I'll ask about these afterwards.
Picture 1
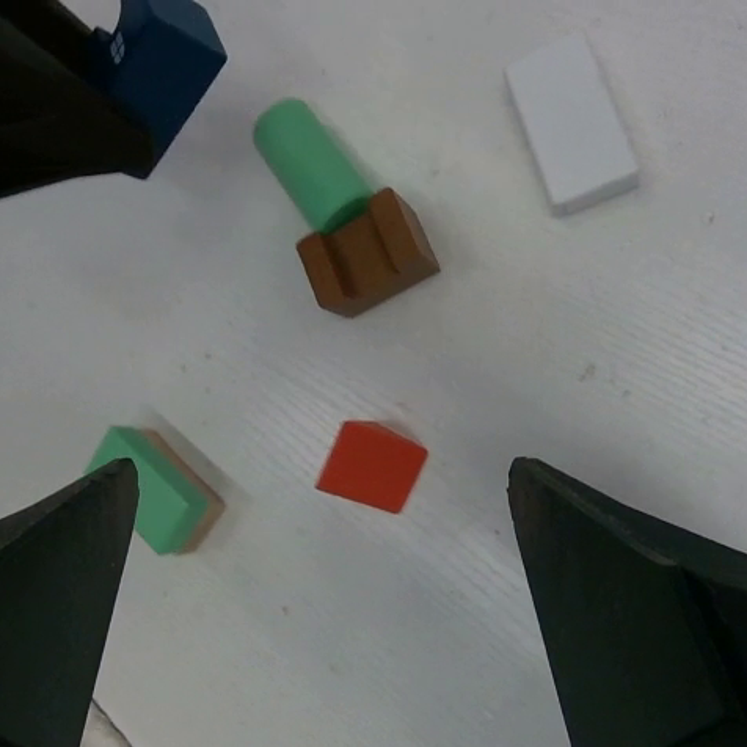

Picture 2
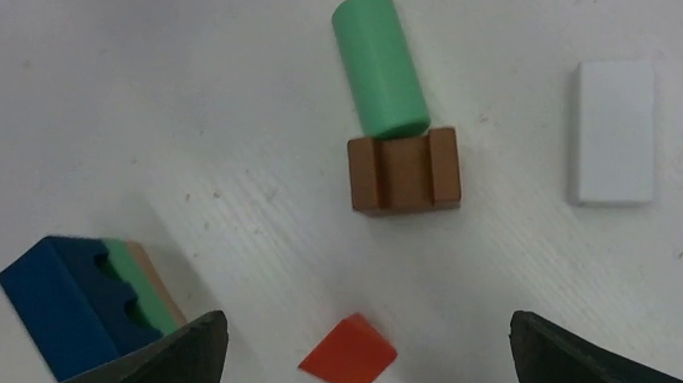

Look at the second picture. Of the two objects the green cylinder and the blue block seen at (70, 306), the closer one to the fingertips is the green cylinder.
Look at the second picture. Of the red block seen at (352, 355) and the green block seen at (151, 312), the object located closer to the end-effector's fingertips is the red block.
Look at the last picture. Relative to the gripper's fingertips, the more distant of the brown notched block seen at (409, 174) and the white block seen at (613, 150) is the white block.
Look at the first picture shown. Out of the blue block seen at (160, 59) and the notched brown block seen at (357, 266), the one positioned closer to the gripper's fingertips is the notched brown block.
